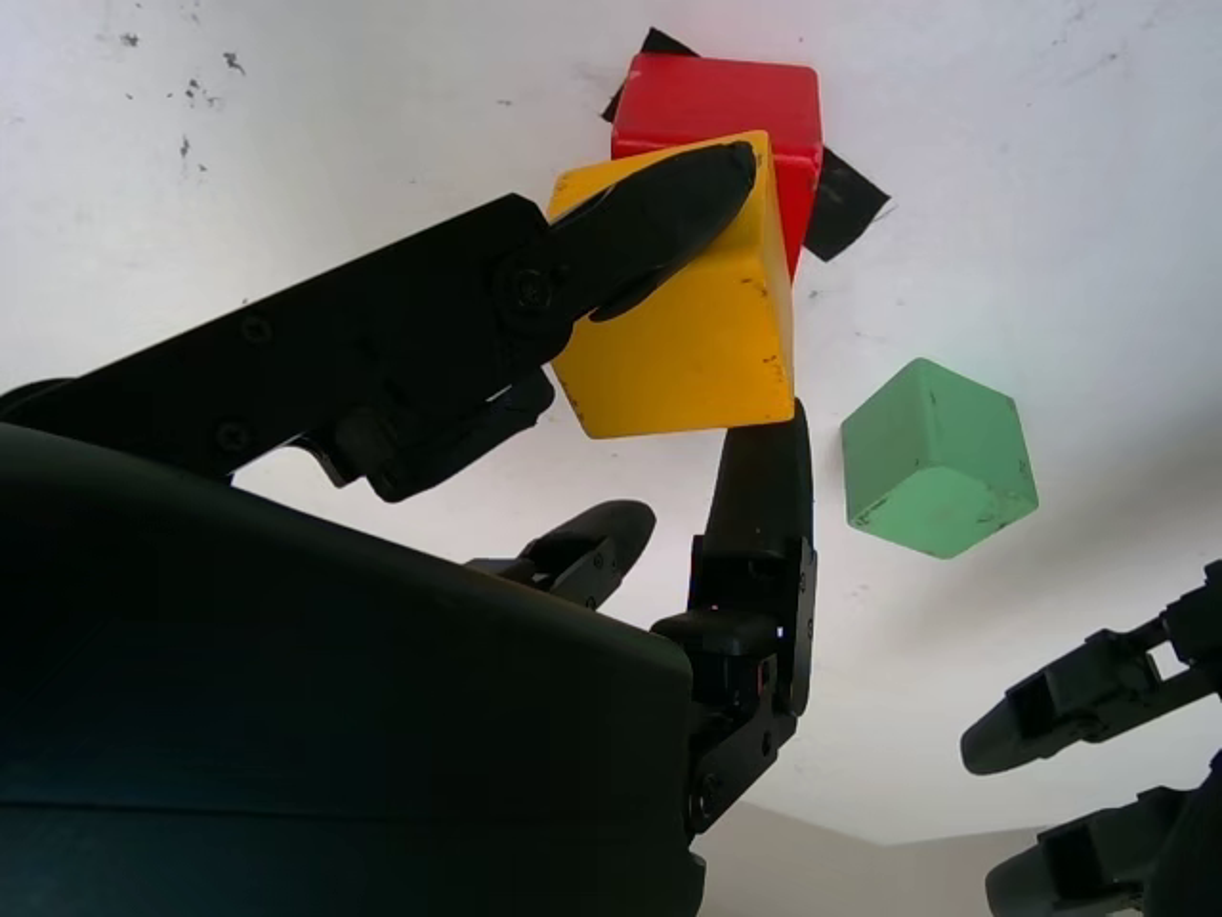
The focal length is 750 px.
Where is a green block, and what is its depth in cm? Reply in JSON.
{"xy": [934, 459], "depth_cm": 24.2}
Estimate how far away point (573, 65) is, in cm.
20.3
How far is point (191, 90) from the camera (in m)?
0.224
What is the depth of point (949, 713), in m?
0.535
